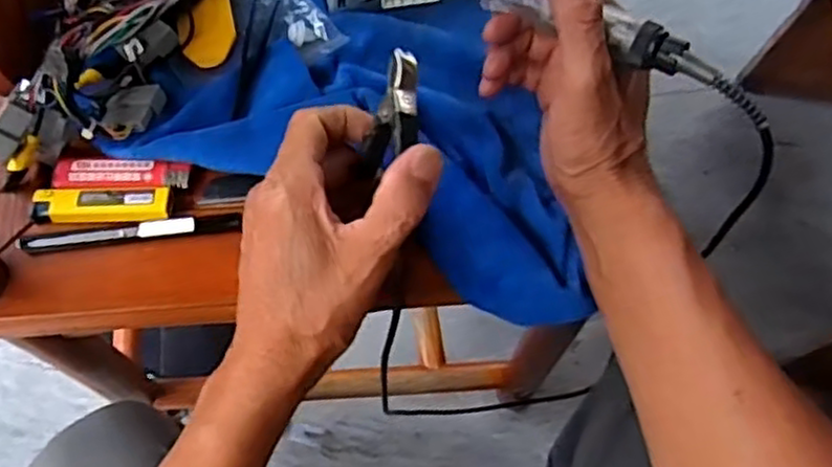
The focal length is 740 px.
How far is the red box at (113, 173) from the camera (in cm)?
44.8
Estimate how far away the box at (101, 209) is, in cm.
43.4
